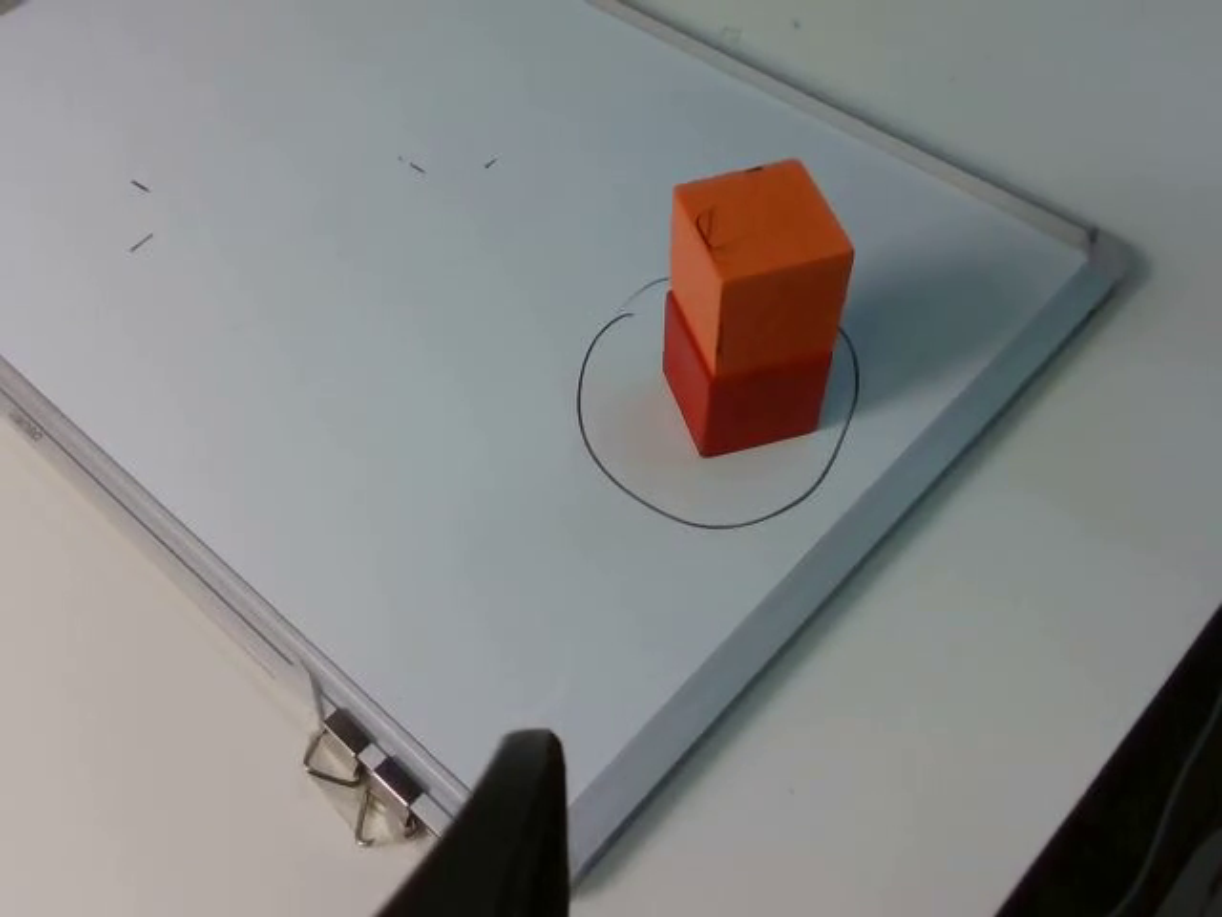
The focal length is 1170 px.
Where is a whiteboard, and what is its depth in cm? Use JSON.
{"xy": [325, 247], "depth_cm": 55.6}
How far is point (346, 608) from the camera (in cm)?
44.2
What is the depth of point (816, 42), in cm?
66.5
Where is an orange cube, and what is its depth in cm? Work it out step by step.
Location: (760, 249)
Edge pixels: (742, 172), (782, 362)
Apparent size = sqrt((782 - 742)^2 + (362 - 172)^2) = 194 px
True size: about 7.1 cm
Distance = focal length * true size / apparent size = 1170 * 7.1 / 194 = 42.8 cm
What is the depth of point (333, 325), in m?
0.527
